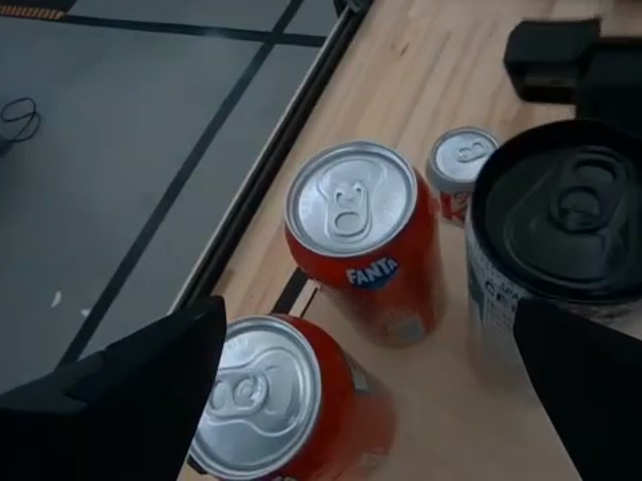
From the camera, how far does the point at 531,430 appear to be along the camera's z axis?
0.220m

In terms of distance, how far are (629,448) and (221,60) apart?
2.246 meters

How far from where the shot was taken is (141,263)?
1.638 m

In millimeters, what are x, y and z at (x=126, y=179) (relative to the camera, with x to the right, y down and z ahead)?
(-832, -261, 1881)

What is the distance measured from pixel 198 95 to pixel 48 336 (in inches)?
46.23

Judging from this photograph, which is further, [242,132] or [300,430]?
[242,132]

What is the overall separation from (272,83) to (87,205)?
0.950 metres

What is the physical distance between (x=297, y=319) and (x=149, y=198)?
1773 mm

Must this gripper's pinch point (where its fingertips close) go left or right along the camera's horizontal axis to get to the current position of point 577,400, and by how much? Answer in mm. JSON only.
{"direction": "right", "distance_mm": 36}

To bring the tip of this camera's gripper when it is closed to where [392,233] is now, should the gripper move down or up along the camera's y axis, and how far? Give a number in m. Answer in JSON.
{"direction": "up", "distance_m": 0.023}

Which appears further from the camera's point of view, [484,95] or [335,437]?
[484,95]

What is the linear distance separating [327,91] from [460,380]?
0.444 meters

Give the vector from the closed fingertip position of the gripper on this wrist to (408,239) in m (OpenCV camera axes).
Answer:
(0.020, -0.020, 0.057)

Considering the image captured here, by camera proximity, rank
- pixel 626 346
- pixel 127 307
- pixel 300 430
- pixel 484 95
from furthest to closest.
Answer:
pixel 127 307 > pixel 484 95 > pixel 300 430 > pixel 626 346

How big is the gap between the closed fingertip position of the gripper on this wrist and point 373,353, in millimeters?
163

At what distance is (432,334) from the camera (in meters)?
0.258

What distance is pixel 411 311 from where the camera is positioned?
0.215 metres

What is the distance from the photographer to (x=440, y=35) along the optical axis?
566 millimetres

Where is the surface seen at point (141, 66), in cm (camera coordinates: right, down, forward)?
(-92.3, -89.7, 225.3)

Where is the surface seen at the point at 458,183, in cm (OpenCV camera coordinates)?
(10.5, -4.3, 32.7)

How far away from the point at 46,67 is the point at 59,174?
3.029 ft

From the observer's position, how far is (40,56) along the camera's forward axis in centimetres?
260.8

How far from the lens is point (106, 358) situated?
0.235 feet

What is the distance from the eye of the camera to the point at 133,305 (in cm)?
156.0

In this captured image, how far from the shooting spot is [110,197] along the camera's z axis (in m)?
1.862

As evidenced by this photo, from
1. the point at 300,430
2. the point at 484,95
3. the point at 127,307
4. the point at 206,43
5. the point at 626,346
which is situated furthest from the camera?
the point at 206,43

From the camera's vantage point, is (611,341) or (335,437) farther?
(335,437)
